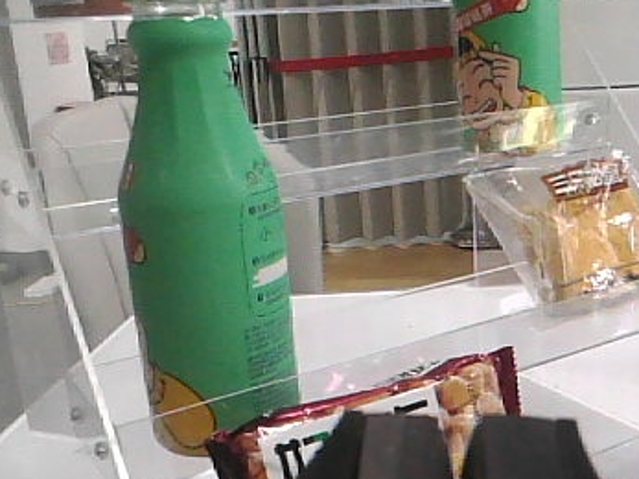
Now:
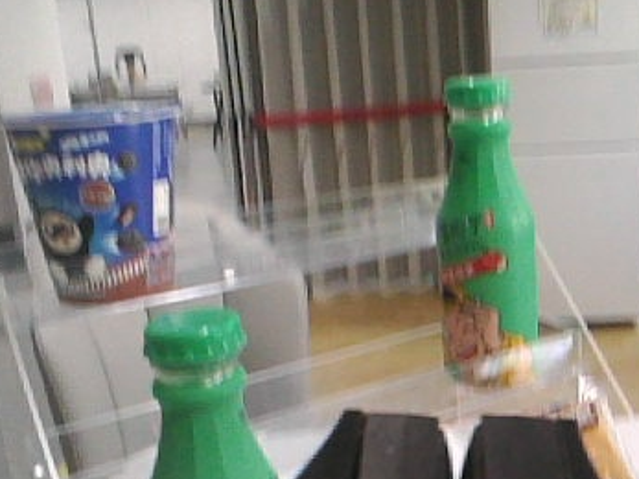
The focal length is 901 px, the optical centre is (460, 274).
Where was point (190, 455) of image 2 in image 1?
[171, 114]
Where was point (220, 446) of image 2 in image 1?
[204, 107]
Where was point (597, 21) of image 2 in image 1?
out of view
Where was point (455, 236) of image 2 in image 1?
out of view
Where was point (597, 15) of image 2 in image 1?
out of view
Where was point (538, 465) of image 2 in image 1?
on the gripper
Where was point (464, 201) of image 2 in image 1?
out of view
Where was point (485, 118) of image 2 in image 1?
out of view
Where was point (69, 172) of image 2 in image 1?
out of view
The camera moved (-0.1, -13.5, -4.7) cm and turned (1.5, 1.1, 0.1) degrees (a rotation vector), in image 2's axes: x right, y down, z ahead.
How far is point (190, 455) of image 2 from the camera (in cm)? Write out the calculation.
Match in image 1: (171, 114)
Lens distortion: small
With the camera's turn undone = (171, 114) rotated by (-1.5, -1.1, -0.1) degrees = (153, 138)
Shift in y = 138 - 455 = -317 px
Pixels from centre = 138 - 274 = -136 px
Depth = (focal length × move down - pixels from centre × move ahead) / shift = (901 × (-13.5) - (-136) × (-4.7)) / (-317) = (-12163.5 - 639.2) / (-317) = -12802.7 / (-317) = 40.4 cm
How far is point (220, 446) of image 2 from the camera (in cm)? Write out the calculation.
Match in image 1: (204, 107)
Lens distortion: small
With the camera's turn undone = (204, 107) rotated by (-1.5, -1.1, -0.1) degrees = (186, 131)
Shift in y = 131 - 446 = -315 px
Pixels from centre = 131 - 274 = -143 px
Depth = (focal length × move down - pixels from centre × move ahead) / shift = (901 × (-13.5) - (-143) × (-4.7)) / (-315) = (-12163.5 - 672.1) / (-315) = -12835.6 / (-315) = 40.7 cm
